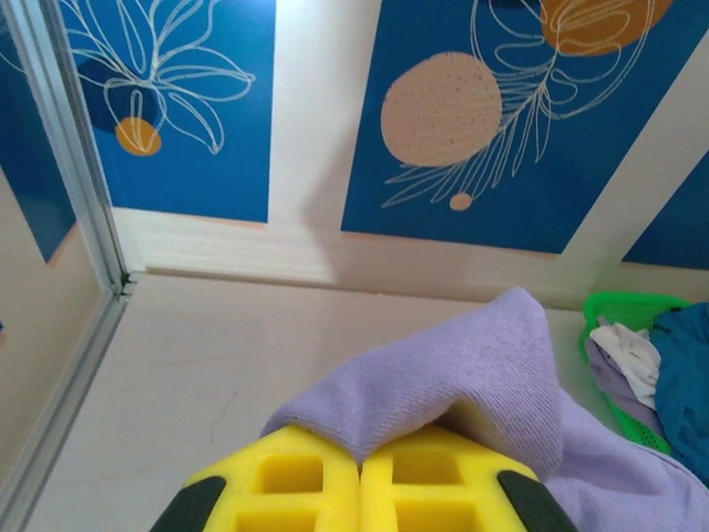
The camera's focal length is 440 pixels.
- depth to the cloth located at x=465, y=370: 2.9 inches.
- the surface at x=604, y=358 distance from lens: 25.7 inches.
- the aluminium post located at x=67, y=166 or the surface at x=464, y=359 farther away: The aluminium post located at x=67, y=166.
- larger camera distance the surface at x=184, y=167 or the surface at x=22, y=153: The surface at x=184, y=167.
